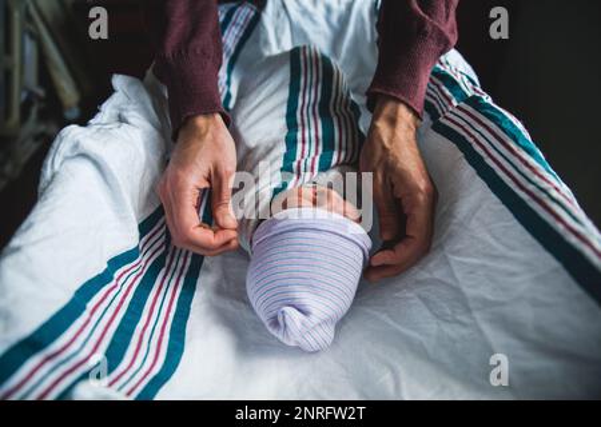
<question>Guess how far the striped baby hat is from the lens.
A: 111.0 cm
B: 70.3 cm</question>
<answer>B</answer>
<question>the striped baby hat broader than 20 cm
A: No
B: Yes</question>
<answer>A</answer>
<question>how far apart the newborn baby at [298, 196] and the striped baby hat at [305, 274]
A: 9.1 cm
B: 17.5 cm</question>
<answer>A</answer>
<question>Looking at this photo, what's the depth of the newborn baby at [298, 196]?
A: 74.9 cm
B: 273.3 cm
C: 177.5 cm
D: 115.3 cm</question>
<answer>A</answer>
